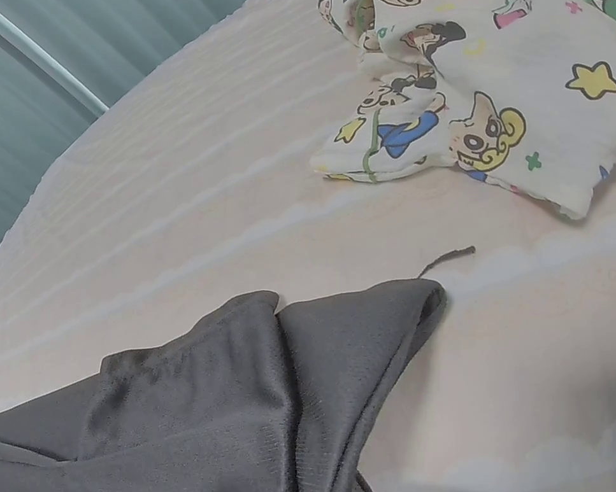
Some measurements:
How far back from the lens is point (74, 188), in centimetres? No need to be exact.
63
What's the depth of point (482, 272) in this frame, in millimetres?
140
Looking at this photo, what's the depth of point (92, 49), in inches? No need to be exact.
46
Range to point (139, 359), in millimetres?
164
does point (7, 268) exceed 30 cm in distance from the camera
Yes
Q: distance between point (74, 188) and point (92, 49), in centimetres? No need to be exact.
98
